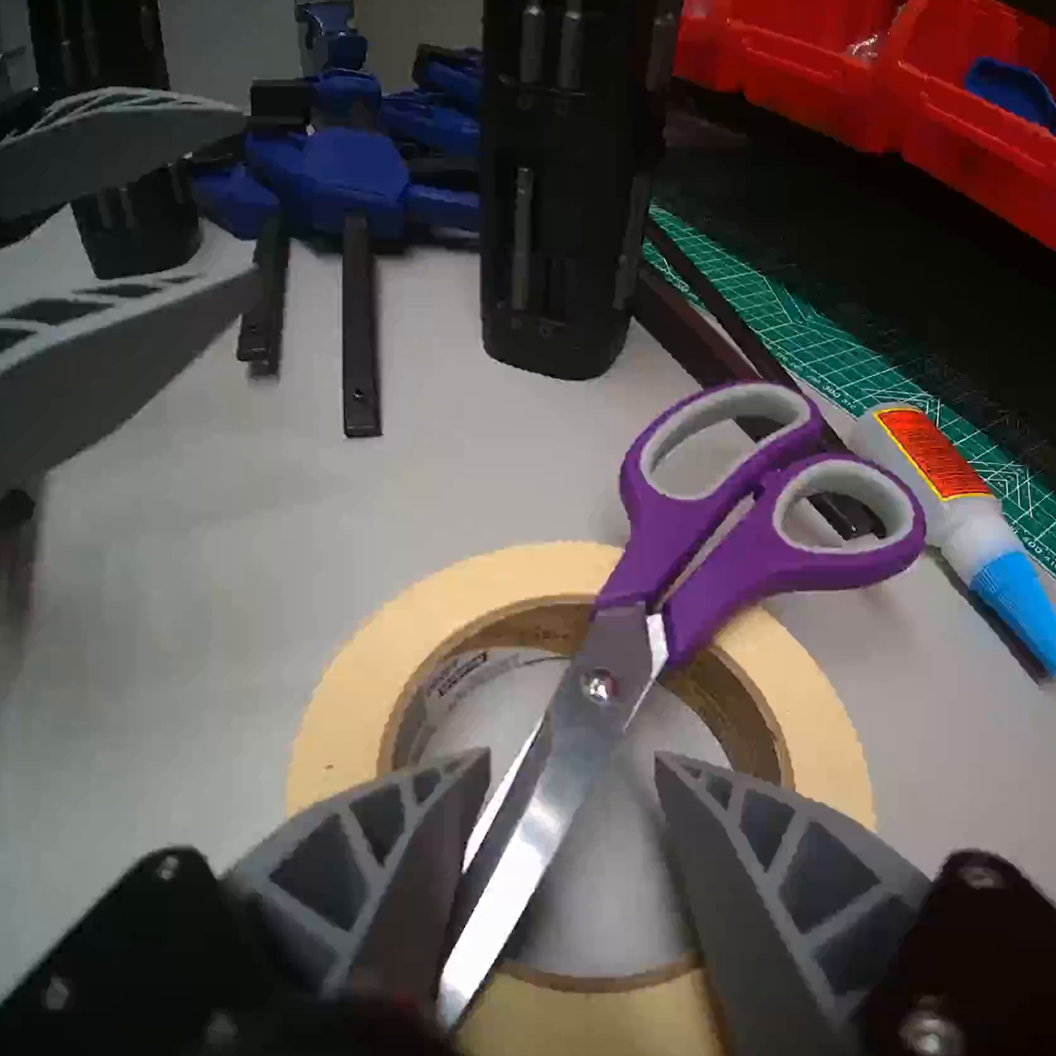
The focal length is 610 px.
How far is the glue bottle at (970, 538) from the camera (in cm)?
19.6
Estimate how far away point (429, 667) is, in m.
0.129
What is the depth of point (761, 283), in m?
0.313
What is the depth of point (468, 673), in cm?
14.6
